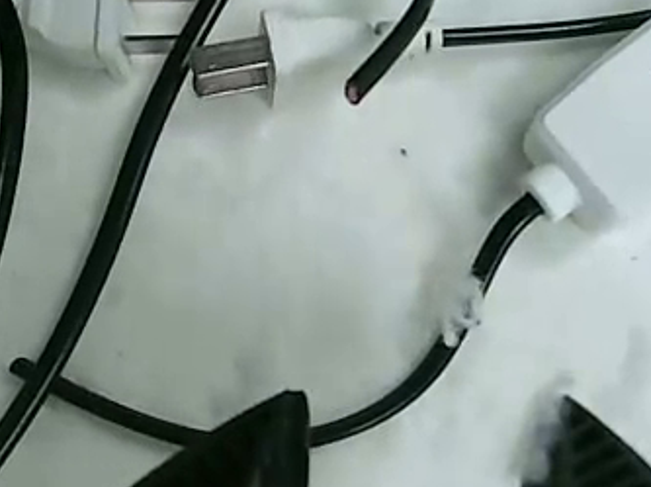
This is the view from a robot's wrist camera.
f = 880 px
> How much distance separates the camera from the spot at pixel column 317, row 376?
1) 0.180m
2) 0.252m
1
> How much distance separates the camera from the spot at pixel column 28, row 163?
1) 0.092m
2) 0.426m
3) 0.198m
3
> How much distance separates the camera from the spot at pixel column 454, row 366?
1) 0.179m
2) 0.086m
1
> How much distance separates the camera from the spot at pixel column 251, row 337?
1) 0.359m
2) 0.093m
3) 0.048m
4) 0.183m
4
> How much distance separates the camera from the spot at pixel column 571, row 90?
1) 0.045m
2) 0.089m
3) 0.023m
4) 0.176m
4
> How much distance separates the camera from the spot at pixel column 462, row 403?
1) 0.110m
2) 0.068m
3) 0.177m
3
